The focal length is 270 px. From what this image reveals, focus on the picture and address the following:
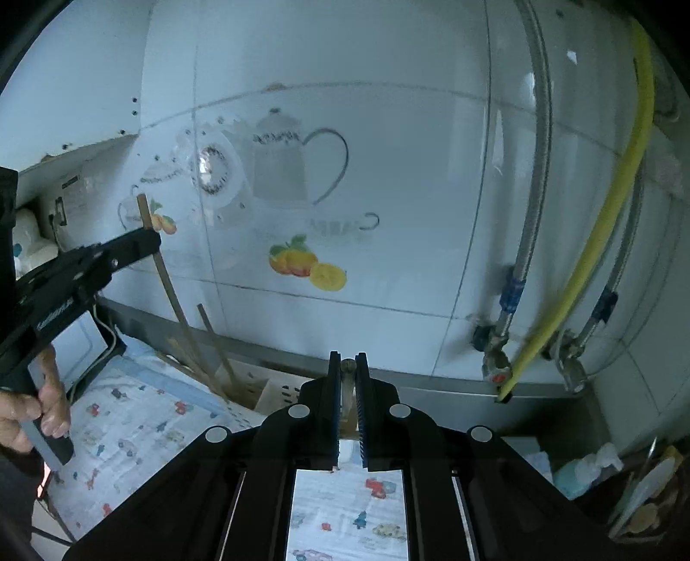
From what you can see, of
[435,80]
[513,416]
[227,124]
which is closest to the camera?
[435,80]

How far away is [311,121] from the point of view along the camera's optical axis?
0.224 meters

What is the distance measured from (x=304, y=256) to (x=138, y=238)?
0.643 feet

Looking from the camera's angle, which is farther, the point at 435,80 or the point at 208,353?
the point at 208,353

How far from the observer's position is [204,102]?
0.734 ft

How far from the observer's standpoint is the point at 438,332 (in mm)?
320

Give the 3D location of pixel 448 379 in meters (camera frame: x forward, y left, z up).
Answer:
(0.355, -0.154, -0.128)

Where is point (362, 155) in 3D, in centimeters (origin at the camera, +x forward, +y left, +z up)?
(23.4, -1.9, 13.4)

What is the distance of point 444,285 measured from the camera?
11.27 inches

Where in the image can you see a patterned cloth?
[125, 436]

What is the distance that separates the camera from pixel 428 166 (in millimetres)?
225

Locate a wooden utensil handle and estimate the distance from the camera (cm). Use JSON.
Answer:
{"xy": [347, 388], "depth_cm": 11.5}

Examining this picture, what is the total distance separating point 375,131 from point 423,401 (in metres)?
0.360

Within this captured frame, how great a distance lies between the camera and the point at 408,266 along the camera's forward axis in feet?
0.933

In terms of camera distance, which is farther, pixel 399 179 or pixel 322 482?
pixel 322 482

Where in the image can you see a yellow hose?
(604, 233)

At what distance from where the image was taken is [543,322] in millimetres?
265

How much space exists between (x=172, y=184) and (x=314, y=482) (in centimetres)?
47.2

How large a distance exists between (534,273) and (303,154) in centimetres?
28.7

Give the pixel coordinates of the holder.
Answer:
(258,390)

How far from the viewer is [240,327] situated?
15.78 inches
